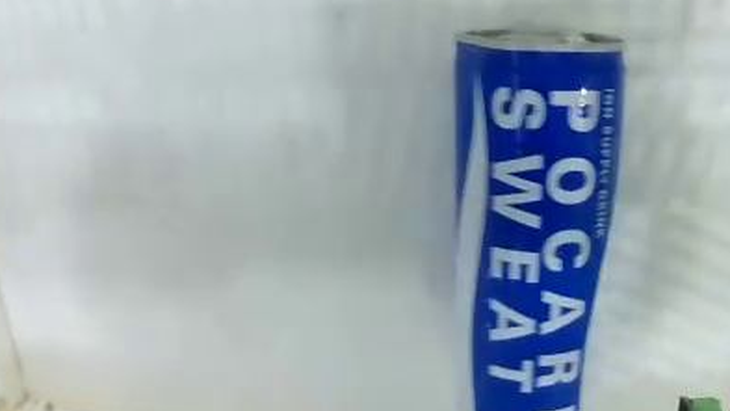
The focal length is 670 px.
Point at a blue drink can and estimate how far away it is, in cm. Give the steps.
Pixel: (535, 259)
Endpoints: (459, 232), (608, 232)
Apparent span = 608 - 459 = 149 px
Physical span ~ 4.7 cm
Distance from the camera = focal length * physical span / apparent span = 670 * 4.7 / 149 = 21.1 cm
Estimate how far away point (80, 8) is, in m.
0.218
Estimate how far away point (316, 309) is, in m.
0.263
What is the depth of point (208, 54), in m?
0.225
